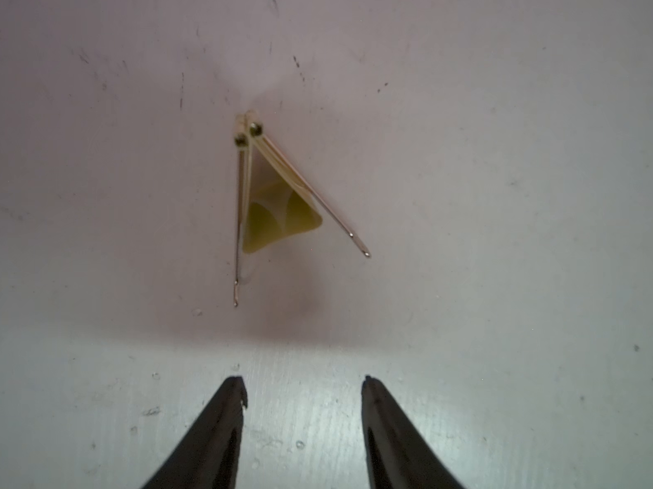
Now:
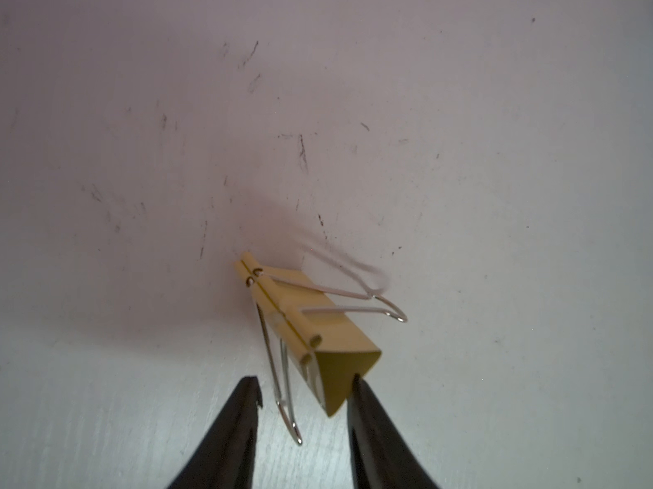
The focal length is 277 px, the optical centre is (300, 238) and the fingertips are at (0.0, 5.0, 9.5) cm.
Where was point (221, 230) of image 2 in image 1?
[198, 82]
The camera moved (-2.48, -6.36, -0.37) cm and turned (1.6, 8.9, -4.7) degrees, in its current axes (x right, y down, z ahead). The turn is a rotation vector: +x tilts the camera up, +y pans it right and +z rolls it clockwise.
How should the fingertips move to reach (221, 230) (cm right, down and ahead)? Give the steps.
Match in image 1: (198, 82)
Lens distortion: small
Corrected for the turn = (198, 82) rotated by (-1.6, -8.9, 4.7) degrees = (162, 72)
Shift in y = 72 - 230 = -158 px
Pixels from centre = 72 - 238 = -166 px
Depth = (focal length * move down - pixels from centre * move ahead) / shift = (277 * (-6.36) - (-166) * (-0.37)) / (-158) = (-1761.72 - 61.42) / (-158) = -1823.14 / (-158) = 11.5 cm
Right of the camera = (x - centre x) * depth / focal length = (221 - 300) * 11.5 / 277 = -3.3 cm
Down from the camera = (y - centre y) * depth / focal length = (230 - 238) * 11.5 / 277 = -0.3 cm
From the fingertips = (right, down, depth) - fingertips = (-3.3, -0.3, 11.5) - (0.0, 5.0, 9.5) = (-3.3, -5.3, 2.0) cm
Between the fingers? no
